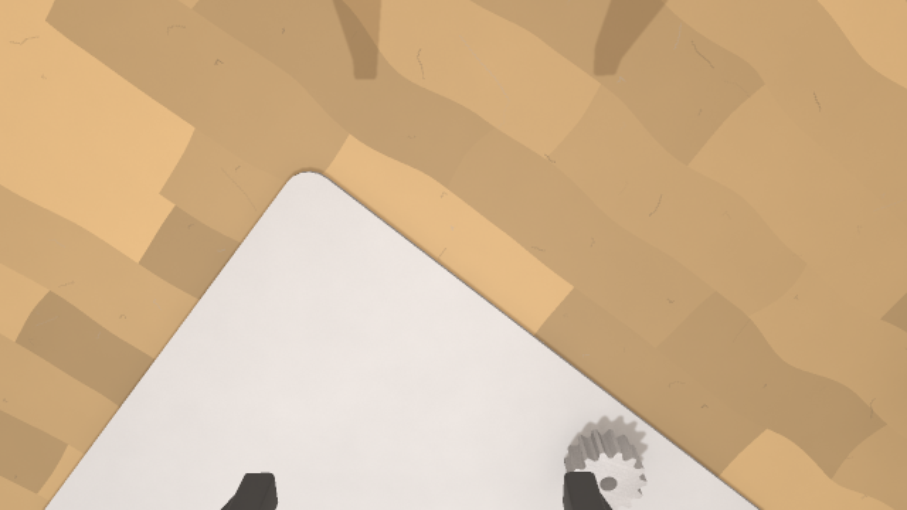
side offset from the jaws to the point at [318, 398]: 53 millimetres to the left
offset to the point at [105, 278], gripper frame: 135 millimetres to the left, 0 millimetres up, 119 millimetres forward
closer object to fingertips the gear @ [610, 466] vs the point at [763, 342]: the gear @ [610, 466]
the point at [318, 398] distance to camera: 259 millimetres
